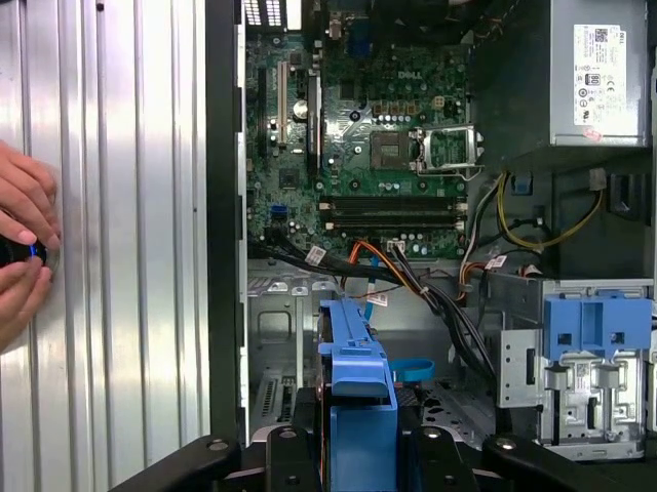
[request] Depth of the surface at 624,381 from the viewer?
Options: 17.6 centimeters | 57.6 centimeters | 104.2 centimeters | 31.8 centimeters
[reply] 31.8 centimeters
[request] Tell me if the surface at 186,454 is farther away than the surface at 189,90.
Options: Yes | No
[reply] No
[request] I want to know how far the surface at 155,214 is from the camera.
Options: 45.0 centimeters | 22.9 centimeters | 88.6 centimeters | 174.3 centimeters
[reply] 45.0 centimeters
[request] please estimate depth for the surface at 41,267
Options: 19.7 centimeters | 42.1 centimeters
[reply] 42.1 centimeters
